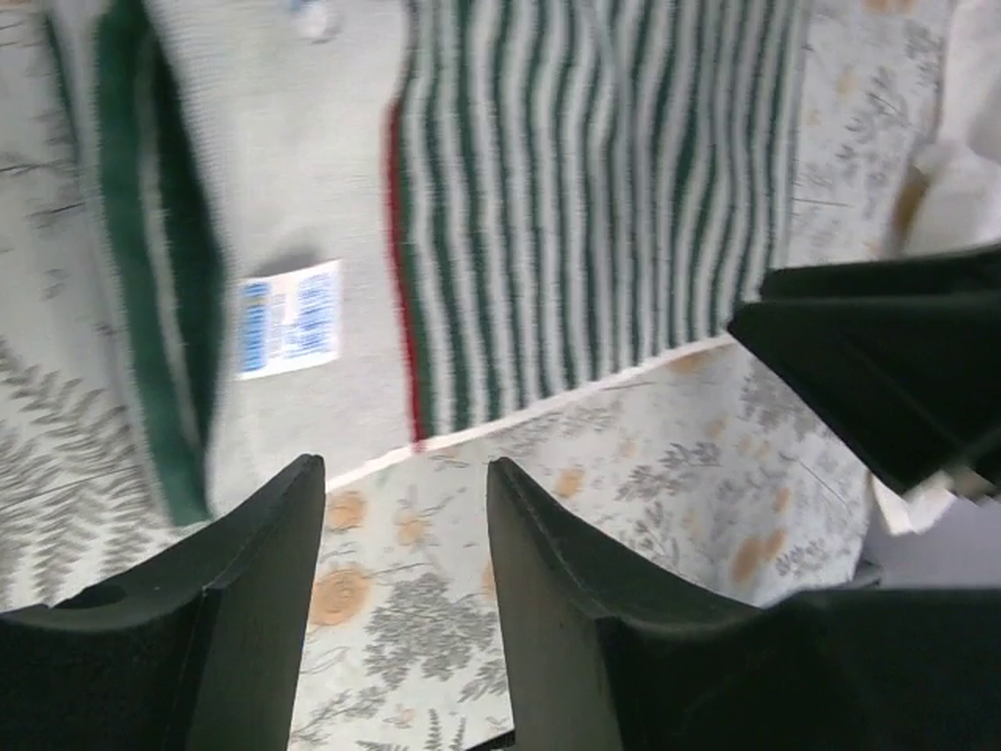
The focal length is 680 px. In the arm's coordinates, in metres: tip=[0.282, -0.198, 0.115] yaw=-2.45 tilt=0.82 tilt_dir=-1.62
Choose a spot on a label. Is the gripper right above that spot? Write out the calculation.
Label: at (290, 301)
Spot straight below the gripper: (250, 377)
Gap right in the picture: about 0.016 m
Gap up in the picture: about 0.023 m
Picture right, in the arm's axes = (cos(yaw), sin(yaw)) = (cos(-2.45), sin(-2.45)) = (-0.770, -0.638)
Picture up, in the arm's axes = (-sin(yaw), cos(yaw)) = (0.638, -0.770)
Move = gap right * picture right + gap up * picture up = 0.016 * (-0.770, -0.638) + 0.023 * (0.638, -0.770) = (0.002, -0.028) m
Target = tip + move = (0.282, -0.198) + (0.002, -0.028) = (0.284, -0.226) m
Length of the move = sqrt(0.002^2 + (-0.028)^2) = 0.028 m
Lined up (within 0.02 m)? 0.028 >= 0.02, so no
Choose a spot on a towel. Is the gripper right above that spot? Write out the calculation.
Towel: at (507, 176)
Spot straight below the gripper: (250, 377)
Gap right in the picture: about 0.122 m
Gap up in the picture: about 0.063 m
Picture right, in the arm's axes = (cos(yaw), sin(yaw)) = (cos(-2.45), sin(-2.45)) = (-0.770, -0.638)
Picture up, in the arm's axes = (-sin(yaw), cos(yaw)) = (0.638, -0.770)
Move = gap right * picture right + gap up * picture up = 0.122 * (-0.770, -0.638) + 0.063 * (0.638, -0.770) = (-0.054, -0.126) m
Target = tip + move = (0.282, -0.198) + (-0.054, -0.126) = (0.228, -0.324) m
Length of the move = sqrt((-0.054)^2 + (-0.126)^2) = 0.137 m
Lined up (within 0.02 m)? 0.137 >= 0.02, so no
